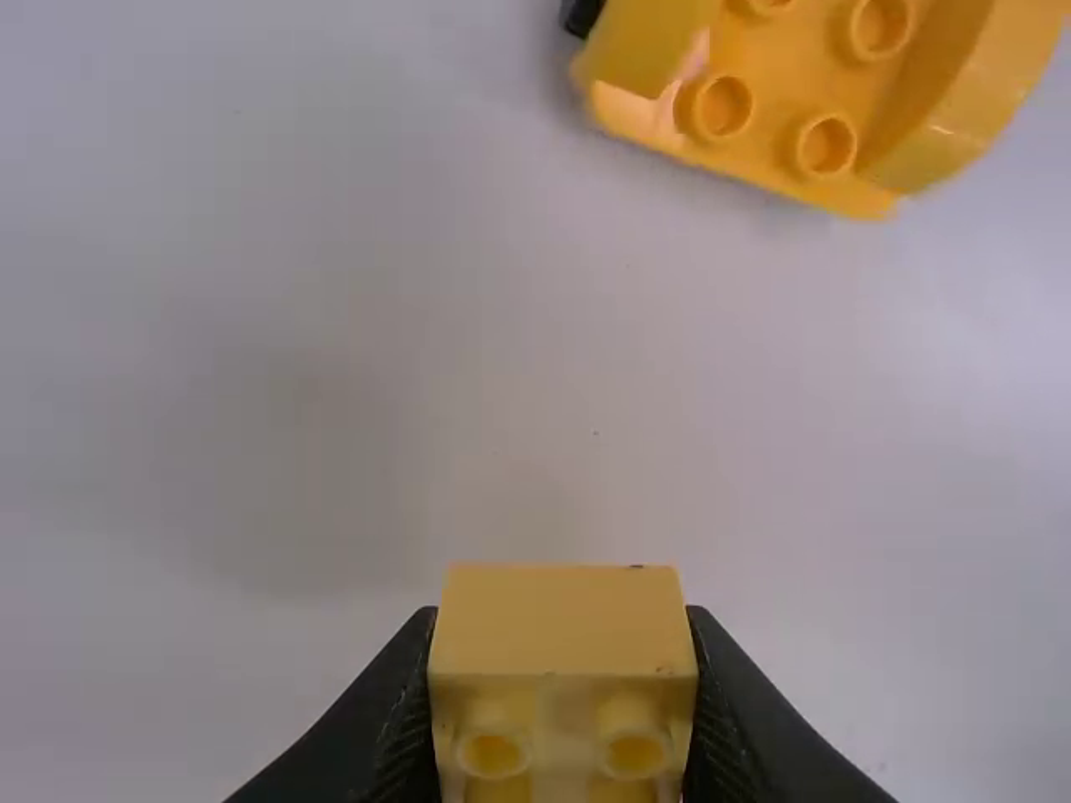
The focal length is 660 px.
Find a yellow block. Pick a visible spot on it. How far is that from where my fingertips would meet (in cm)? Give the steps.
Where the fingertips would meet: pixel (553, 644), depth ~ 9.5 cm
Yellow block: pixel (839, 104), depth ~ 9.1 cm
Ahead = object depth - fingertip depth = 9.1 - 9.5 = -0.4 cm
Right of the fingertips ~ 4.0 cm
Down from the fingertips ~ -7.7 cm
Total distance = sqrt(ahead**2 + right**2 + down**2) = sqrt((-0.4)**2 + 4.0**2 + (-7.7)**2) = 8.7 cm
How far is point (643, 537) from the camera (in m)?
0.144
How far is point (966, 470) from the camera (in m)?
0.149
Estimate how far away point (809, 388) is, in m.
0.134
